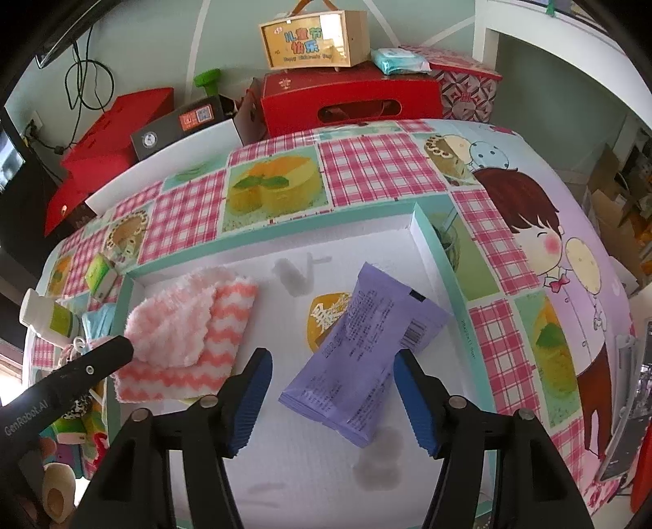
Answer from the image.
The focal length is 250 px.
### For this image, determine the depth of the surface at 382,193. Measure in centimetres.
22.7

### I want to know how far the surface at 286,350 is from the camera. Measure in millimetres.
170

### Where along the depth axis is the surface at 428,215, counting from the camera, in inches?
8.3

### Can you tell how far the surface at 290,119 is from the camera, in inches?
13.6

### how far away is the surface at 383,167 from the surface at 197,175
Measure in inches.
9.7

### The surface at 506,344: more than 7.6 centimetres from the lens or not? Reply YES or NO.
YES

